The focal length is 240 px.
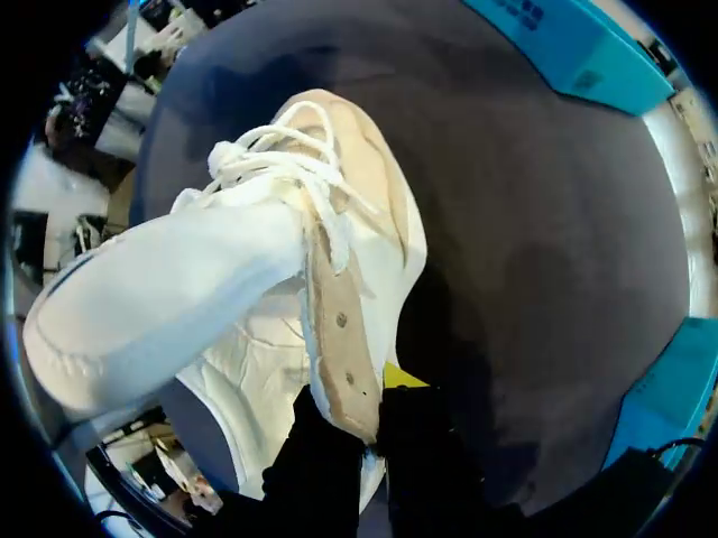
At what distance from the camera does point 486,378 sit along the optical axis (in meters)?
0.168

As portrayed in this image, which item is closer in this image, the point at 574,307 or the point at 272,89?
the point at 574,307

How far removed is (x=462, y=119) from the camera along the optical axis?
6.76 inches

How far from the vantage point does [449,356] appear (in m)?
0.172

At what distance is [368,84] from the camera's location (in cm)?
18.1

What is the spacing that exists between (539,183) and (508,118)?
0.242ft

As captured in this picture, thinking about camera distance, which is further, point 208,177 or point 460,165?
point 208,177

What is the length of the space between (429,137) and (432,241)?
93mm

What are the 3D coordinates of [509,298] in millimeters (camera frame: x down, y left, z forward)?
(19, -109, 167)

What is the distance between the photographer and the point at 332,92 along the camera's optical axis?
18.4cm

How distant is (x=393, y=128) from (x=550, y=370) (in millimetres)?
262

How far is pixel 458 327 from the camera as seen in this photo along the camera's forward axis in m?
0.171

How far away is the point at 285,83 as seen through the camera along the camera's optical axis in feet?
0.623

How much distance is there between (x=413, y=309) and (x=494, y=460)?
189mm

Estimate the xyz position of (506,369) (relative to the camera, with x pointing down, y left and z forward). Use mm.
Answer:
(79, -111, 166)

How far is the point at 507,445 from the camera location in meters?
0.163
